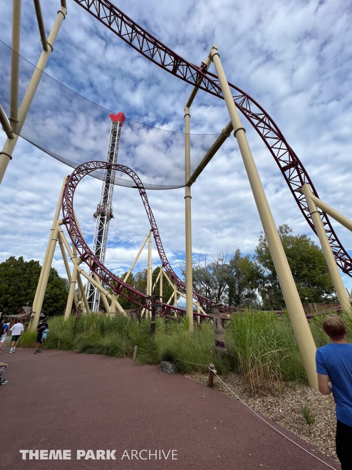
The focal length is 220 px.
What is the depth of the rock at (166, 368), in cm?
475.4
